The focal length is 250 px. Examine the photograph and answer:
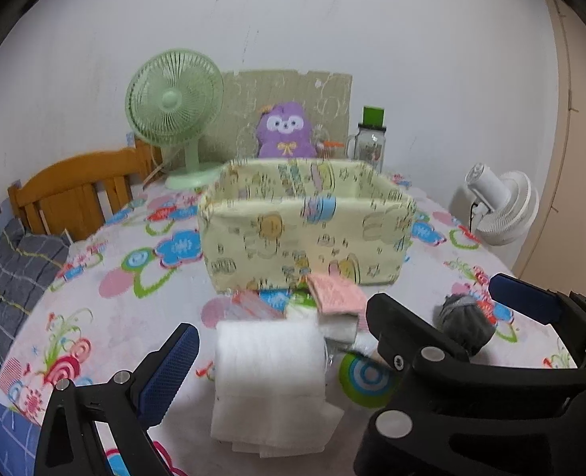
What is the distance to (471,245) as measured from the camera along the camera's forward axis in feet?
1.074

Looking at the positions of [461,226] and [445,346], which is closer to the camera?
[445,346]

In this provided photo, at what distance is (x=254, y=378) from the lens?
4.94 inches

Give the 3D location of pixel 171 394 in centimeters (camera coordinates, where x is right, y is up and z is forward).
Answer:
(-4.8, -5.9, 7.2)

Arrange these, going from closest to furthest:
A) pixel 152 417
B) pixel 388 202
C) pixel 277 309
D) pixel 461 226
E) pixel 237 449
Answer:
pixel 152 417
pixel 237 449
pixel 388 202
pixel 277 309
pixel 461 226

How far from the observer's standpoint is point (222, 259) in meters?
0.214

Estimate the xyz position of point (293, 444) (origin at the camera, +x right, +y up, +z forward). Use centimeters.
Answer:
(-0.1, -12.0, 10.6)

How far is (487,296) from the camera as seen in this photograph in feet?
0.744

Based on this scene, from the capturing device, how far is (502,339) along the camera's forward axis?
16.8 centimetres

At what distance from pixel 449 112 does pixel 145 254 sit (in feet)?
2.936

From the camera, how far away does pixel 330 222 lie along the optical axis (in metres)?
0.203

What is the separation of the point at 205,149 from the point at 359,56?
1.702 feet

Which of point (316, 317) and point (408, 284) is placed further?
point (408, 284)

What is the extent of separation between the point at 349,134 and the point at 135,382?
28.45 inches

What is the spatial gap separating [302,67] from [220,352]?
2.240 feet

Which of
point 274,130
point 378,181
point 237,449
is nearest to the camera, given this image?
point 237,449

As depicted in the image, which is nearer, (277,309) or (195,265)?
(277,309)

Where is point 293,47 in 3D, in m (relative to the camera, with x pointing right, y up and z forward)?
(-0.003, 0.520, 0.518)

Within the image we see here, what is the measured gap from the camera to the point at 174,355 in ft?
0.265

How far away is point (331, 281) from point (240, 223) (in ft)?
0.283

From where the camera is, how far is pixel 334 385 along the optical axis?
15.5 cm

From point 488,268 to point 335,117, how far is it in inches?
21.59

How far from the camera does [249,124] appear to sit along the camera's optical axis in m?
0.627
